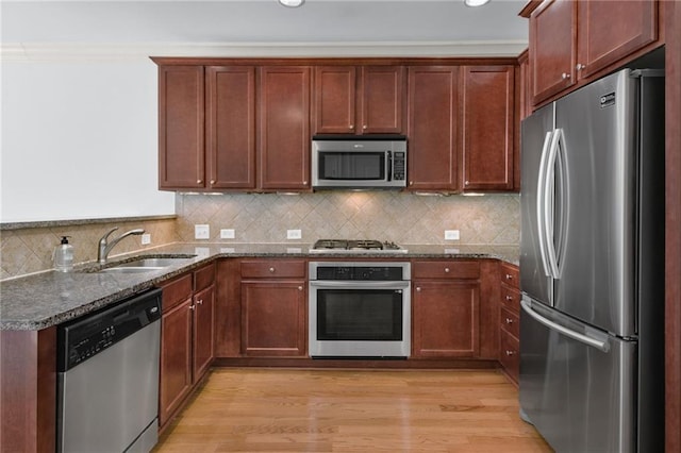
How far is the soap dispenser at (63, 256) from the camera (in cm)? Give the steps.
Endpoints: (64, 235), (63, 271)
Physical span: about 19.2 cm
Apparent span = sqrt((64 - 63)^2 + (271 - 235)^2) = 36 px
Focal length: about 440 px
Depth = focal length * physical span / apparent span = 440 * 19.2 / 36 = 234.7 cm
